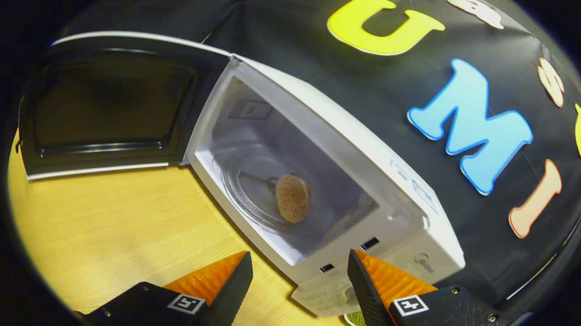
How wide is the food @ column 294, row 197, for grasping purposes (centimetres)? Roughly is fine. 6
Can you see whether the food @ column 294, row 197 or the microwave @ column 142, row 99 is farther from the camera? food
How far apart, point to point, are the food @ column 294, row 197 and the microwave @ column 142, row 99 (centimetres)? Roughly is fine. 31
